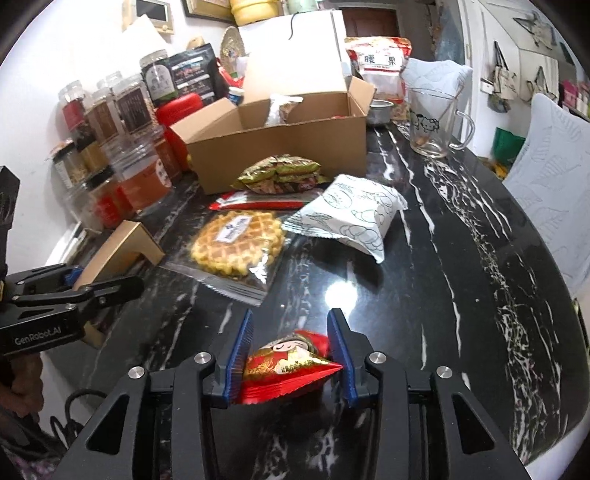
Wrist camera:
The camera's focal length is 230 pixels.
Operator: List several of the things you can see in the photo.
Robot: Snack packets, waffle, cardboard box, jars, glass mug
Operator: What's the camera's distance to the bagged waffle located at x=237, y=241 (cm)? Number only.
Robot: 18.9
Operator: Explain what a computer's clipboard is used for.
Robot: It temporarily holds copied or cut data so that it can be pasted elsewhere.
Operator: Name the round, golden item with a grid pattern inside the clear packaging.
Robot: A waffle
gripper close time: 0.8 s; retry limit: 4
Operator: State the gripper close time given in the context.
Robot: The gripper close time is 0.8 s.
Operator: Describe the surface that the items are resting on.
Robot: Shiny black countertop with white veins
